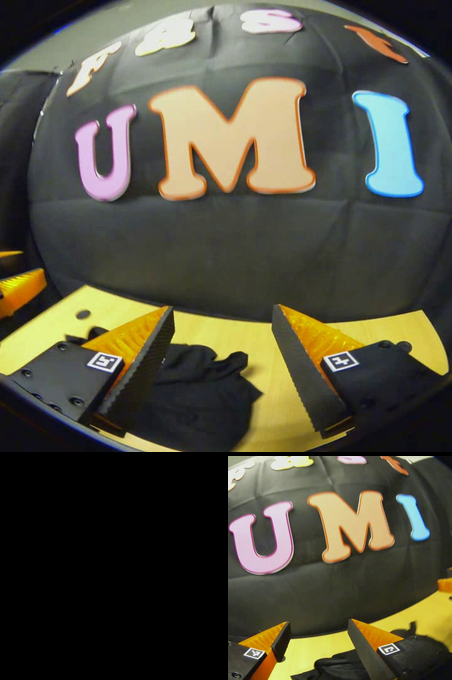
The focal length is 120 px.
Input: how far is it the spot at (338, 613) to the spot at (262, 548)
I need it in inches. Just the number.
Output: 15.9
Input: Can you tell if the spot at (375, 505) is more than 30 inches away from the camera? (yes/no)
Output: no
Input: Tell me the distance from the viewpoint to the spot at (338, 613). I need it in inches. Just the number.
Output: 17.6
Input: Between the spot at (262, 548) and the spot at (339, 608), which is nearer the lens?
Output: spot at (262, 548)
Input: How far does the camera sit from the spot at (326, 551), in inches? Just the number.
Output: 16.0
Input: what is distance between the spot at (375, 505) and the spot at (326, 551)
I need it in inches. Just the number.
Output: 12.5
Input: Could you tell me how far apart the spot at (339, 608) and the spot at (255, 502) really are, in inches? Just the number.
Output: 24.2
